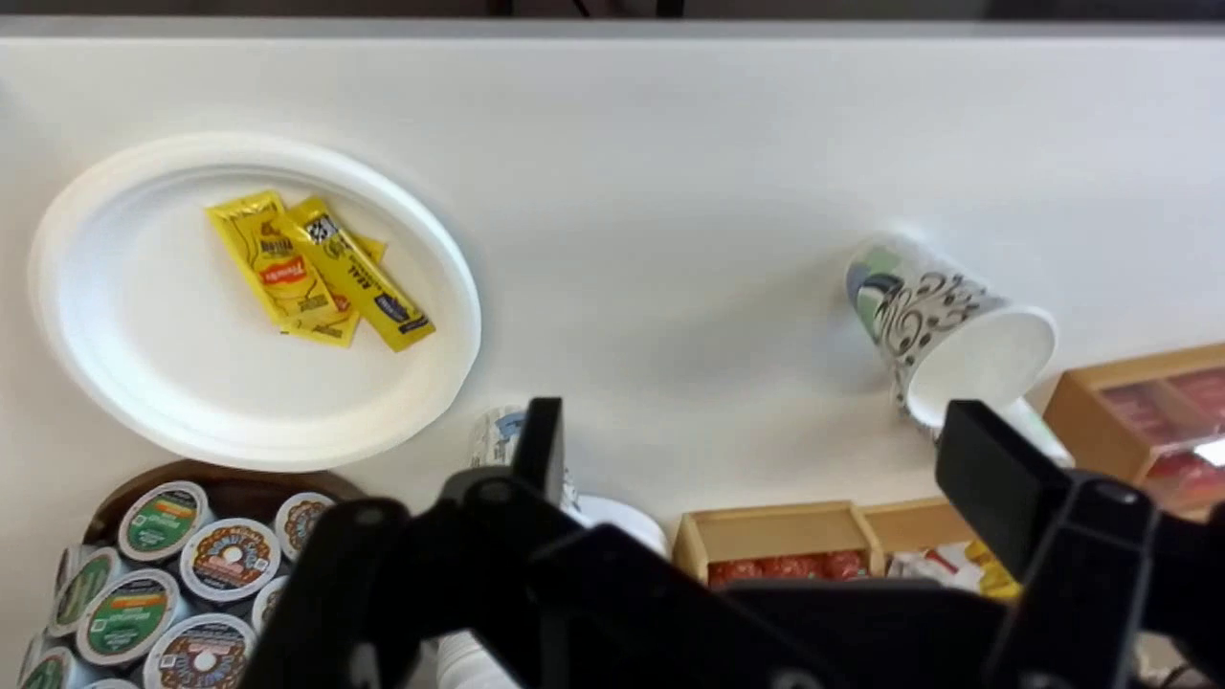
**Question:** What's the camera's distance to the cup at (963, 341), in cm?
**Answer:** Roughly 37.7 cm

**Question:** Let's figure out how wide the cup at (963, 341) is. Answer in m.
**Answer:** Roughly 0.081 m

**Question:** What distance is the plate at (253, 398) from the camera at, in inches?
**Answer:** Roughly 17.2 in

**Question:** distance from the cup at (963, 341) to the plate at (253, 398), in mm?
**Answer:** Roughly 419 mm

